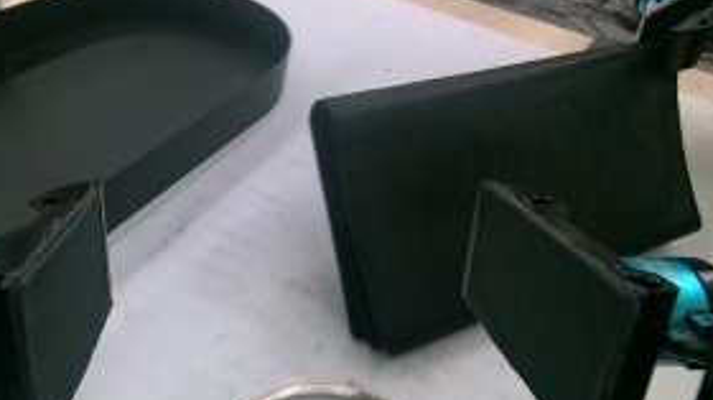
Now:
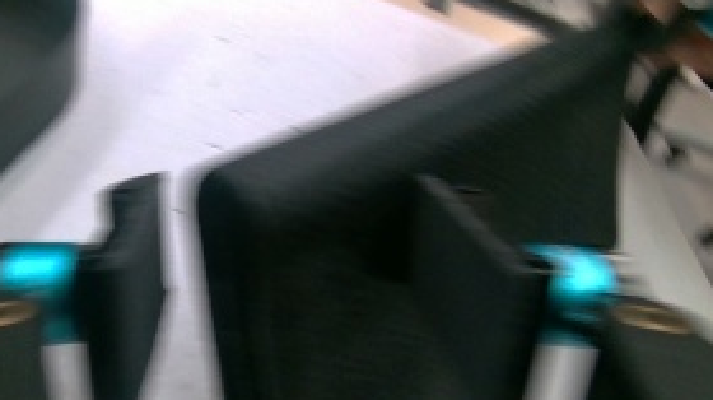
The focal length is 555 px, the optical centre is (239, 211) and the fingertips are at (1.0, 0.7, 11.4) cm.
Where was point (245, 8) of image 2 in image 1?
[411, 49]
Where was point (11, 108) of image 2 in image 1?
[228, 109]
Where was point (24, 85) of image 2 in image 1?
[239, 94]
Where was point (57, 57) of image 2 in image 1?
[266, 77]
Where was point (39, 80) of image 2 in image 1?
[250, 91]
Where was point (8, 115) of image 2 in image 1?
[226, 113]
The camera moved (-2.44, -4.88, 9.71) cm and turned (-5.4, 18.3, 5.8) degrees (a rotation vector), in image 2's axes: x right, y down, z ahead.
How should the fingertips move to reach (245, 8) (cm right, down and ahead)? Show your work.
In image 1: (411, 49)
Lens distortion: small
Corrected for the turn = (411, 49) rotated by (5.4, -18.3, -5.8) degrees = (212, -9)
Parallax in x = 212 − 245 = -33 px
Pixels from centre = 212 − 239 = -27 px
Depth = (focal length × move right − pixels from centre × move ahead) / parallax = (555 × (-2.44) − (-27) × 9.71) / (-33) = (-1354.2 − (-262.17)) / (-33) = -1092.03 / (-33) = 33.1 cm
Right of the camera = (x − centre x) × depth / focal length = (245 − 239) × 33.1 / 555 = 0.4 cm
Down from the camera = (y − centre y) × depth / focal length = (8 − 211) × 33.1 / 555 = -12.1 cm
From the fingertips = (right, down, depth) − fingertips = (0.4, -12.1, 33.1) − (1.0, 0.7, 11.4) = (-0.6, -12.8, 21.7) cm
Between the fingers? no
